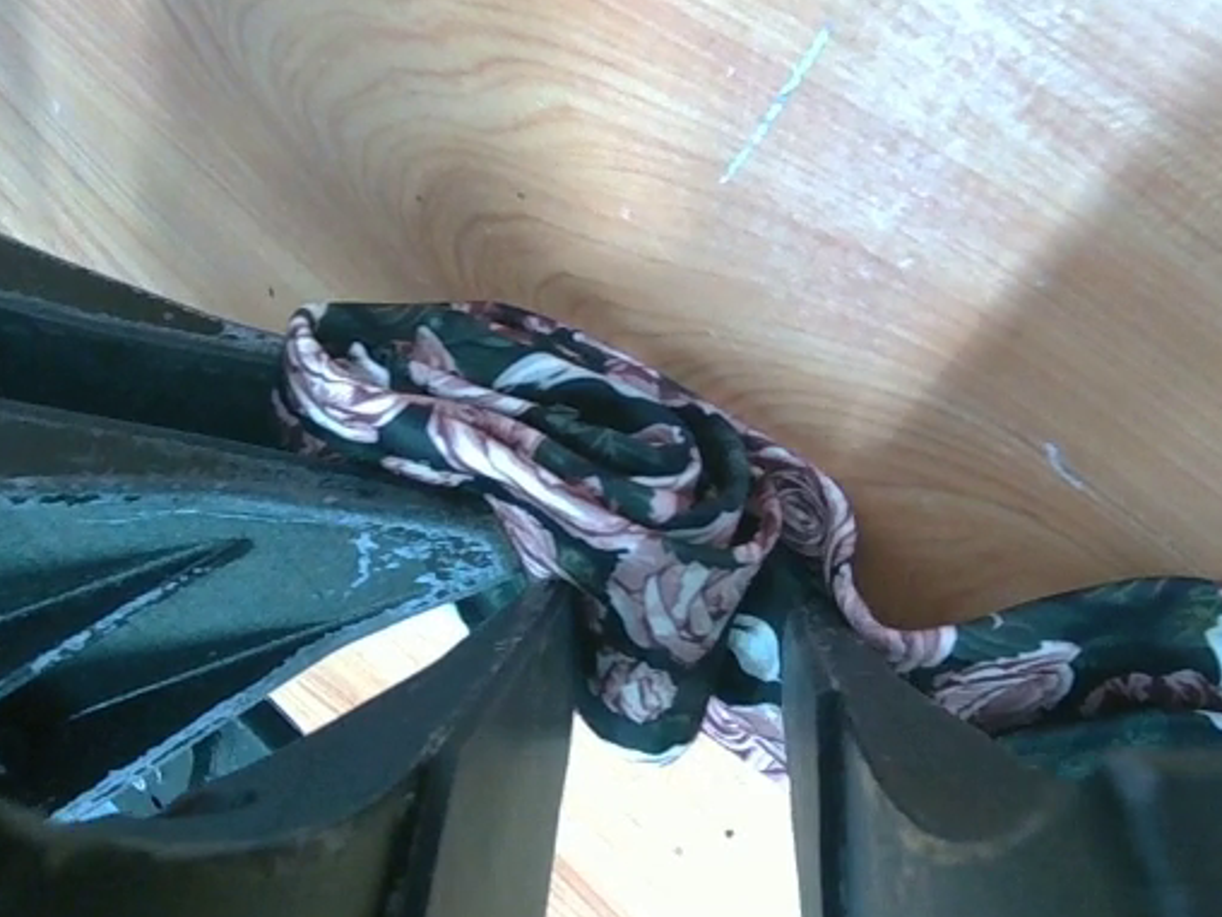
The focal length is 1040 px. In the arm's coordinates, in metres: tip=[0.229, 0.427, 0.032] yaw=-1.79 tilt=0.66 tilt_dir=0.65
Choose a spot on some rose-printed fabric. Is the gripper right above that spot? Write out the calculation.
Rose-printed fabric: at (662, 509)
Where the gripper would land: (677, 604)
Gap right in the picture ≈ 0.007 m
Gap up in the picture ≈ 0.023 m
Picture right, in the arm's axes = (cos(yaw), sin(yaw)) = (cos(-1.79), sin(-1.79)) = (-0.217, -0.976)
Picture up, in the arm's axes = (-sin(yaw), cos(yaw)) = (0.976, -0.217)
Move = gap right * picture right + gap up * picture up = 0.007 * (-0.217, -0.976) + 0.023 * (0.976, -0.217) = (0.021, -0.012) m
Target = tip + move = (0.229, 0.427) + (0.021, -0.012) = (0.250, 0.415) m
Length of the move = sqrt(0.021^2 + (-0.012)^2) = 0.024 m
Lined up (within 0.02 m)? 0.024 >= 0.02, so no
